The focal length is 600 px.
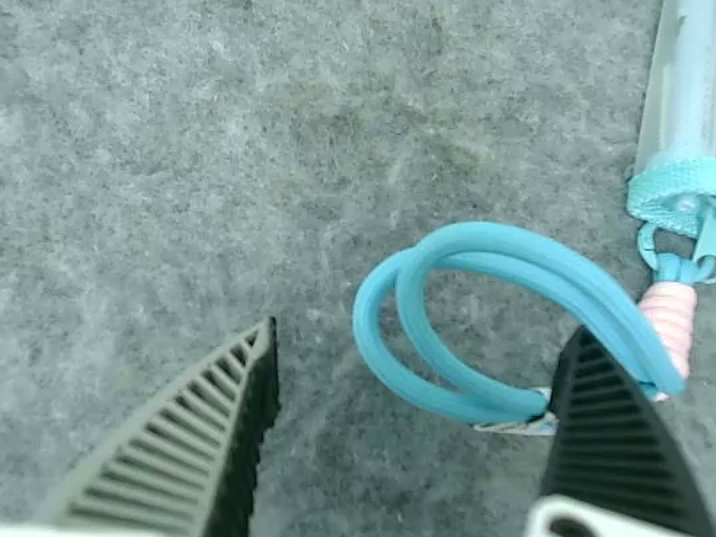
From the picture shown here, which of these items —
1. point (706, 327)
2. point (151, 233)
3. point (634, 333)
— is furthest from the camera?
point (706, 327)

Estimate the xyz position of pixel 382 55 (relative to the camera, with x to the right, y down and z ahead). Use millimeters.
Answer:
(7, -60, 170)

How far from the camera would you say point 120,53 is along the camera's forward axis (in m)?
0.153

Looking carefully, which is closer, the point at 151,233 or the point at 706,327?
the point at 151,233

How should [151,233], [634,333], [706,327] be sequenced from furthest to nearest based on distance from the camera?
[706,327], [151,233], [634,333]

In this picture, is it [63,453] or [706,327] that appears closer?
[63,453]

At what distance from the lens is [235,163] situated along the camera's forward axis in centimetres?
15.1

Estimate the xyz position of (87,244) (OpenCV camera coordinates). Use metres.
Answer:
(-0.063, -0.006, 0.138)

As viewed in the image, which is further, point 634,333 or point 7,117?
point 7,117

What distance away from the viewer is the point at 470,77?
0.572 feet

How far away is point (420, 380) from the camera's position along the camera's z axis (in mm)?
133

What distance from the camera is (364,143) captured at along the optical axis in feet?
0.528

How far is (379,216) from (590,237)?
0.060 metres

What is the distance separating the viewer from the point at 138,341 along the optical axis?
13.5cm

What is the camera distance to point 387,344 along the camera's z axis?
148 millimetres

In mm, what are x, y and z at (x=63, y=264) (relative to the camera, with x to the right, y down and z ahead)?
(-67, -1, 136)

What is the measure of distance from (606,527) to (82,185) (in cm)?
12.7

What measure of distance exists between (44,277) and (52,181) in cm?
2.3

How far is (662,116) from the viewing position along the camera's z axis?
177mm

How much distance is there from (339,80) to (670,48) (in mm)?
105

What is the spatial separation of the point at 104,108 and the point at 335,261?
0.225ft

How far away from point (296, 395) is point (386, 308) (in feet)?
0.100

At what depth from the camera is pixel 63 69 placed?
0.487 ft
